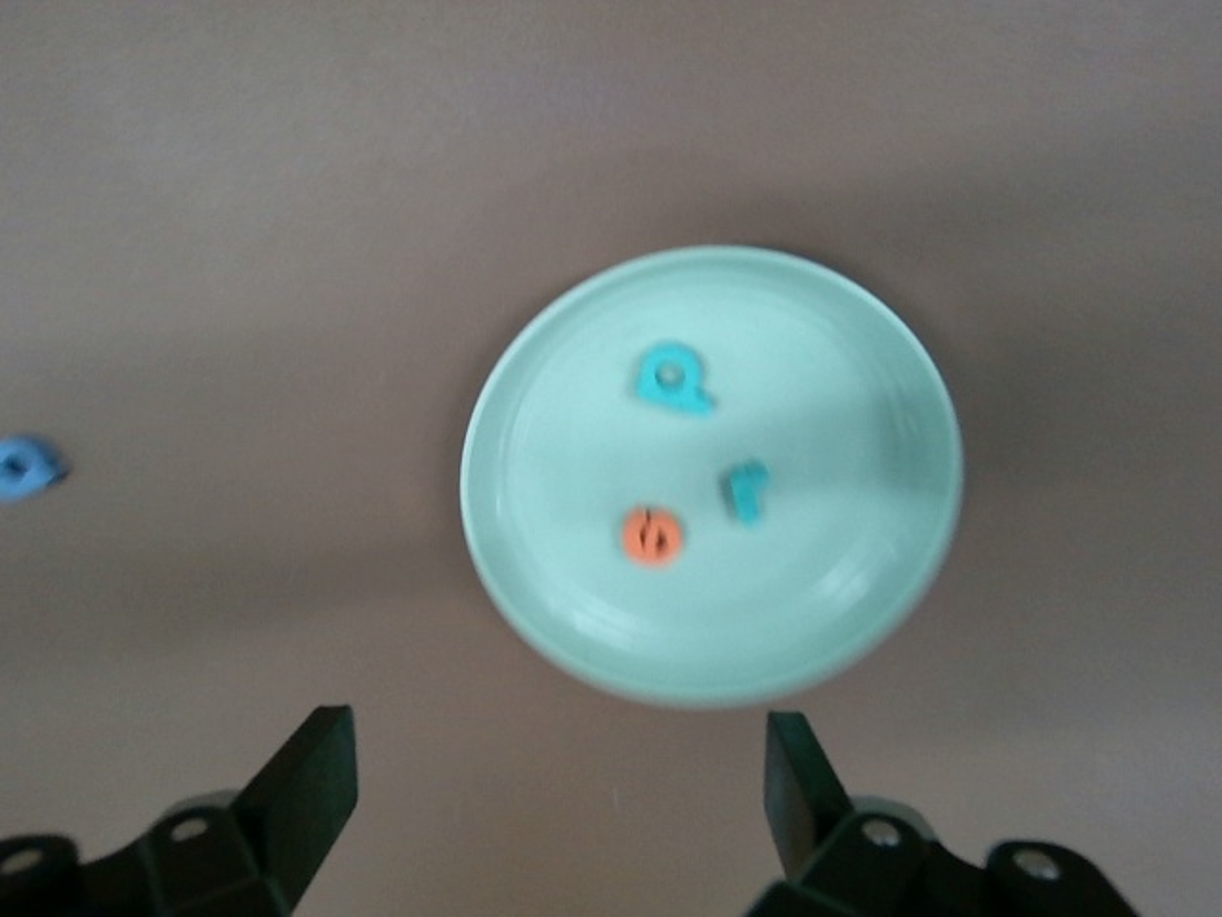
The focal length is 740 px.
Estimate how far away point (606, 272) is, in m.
0.288
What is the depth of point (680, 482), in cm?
31.5
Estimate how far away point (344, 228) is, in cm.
28.4
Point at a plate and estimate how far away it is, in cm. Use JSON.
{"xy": [715, 453], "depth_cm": 31.0}
